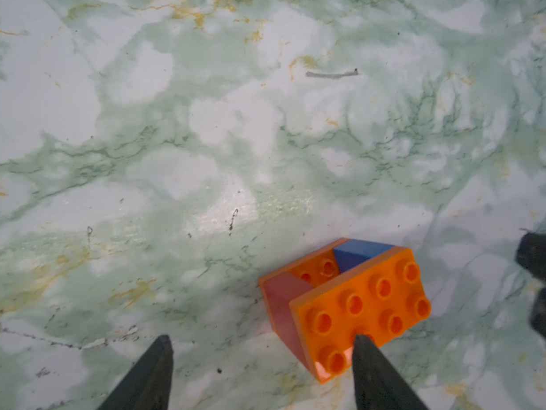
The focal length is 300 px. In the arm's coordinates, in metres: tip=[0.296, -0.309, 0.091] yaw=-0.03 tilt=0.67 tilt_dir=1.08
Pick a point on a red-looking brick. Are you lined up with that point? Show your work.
Red-looking brick: at (279, 302)
Where the gripper would land, going straight down: (211, 295)
Error right in the picture ≈ 0.029 m
Error up in the picture ≈ 0.001 m
Picture right, in the arm's axes = (cos(yaw), sin(yaw)) = (cos(-0.03), sin(-0.03)) = (1.000, -0.030)
Picture up, in the arm's axes = (-sin(yaw), cos(yaw)) = (0.030, 1.000)
Move = error right · picture right + error up · picture up = 0.029 · (1.000, -0.030) + 0.001 · (0.030, 1.000) = (0.029, 0.000) m
New position = tip + move = (0.296, -0.309) + (0.029, 0.000) = (0.325, -0.309) m
Length of the move = √(0.029² + 0.000²) = 0.029 m
Lined up (within 0.02 m)? 0.029 ≥ 0.02, so no
